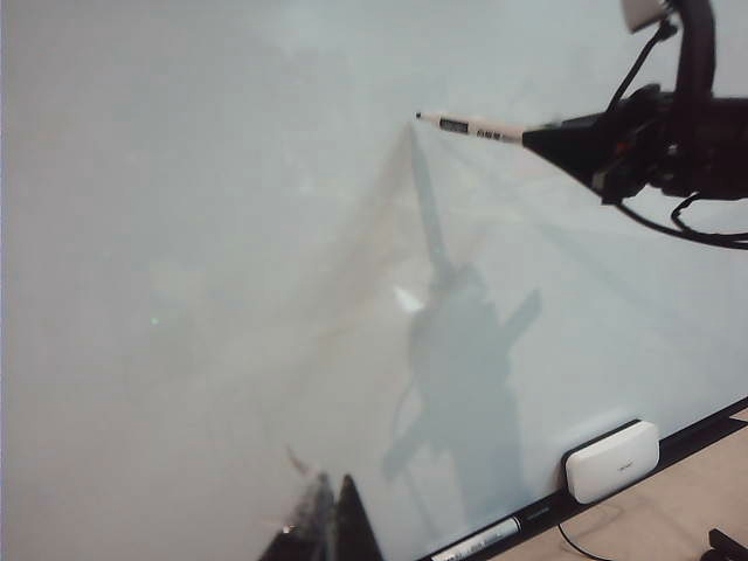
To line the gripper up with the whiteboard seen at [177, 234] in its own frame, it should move 15.5cm to the left and 8.9cm down.
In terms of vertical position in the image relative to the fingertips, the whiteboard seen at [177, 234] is further up.
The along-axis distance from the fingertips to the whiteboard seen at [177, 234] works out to 31.5cm.
